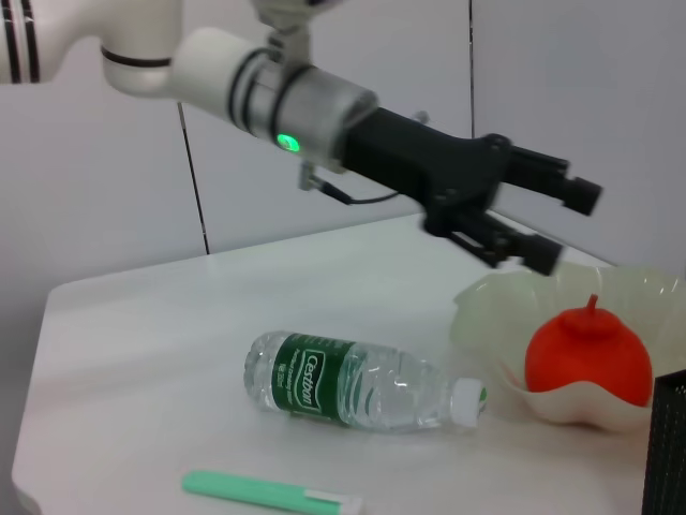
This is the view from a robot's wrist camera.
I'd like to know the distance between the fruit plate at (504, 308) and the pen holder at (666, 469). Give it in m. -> 0.257 m
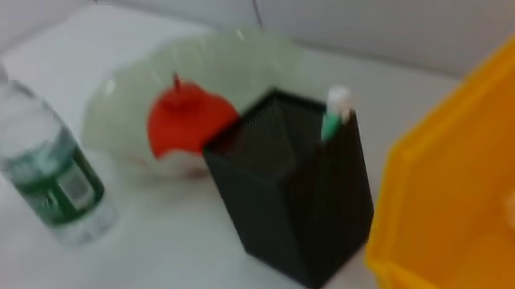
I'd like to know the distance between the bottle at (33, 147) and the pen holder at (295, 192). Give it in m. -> 0.216 m
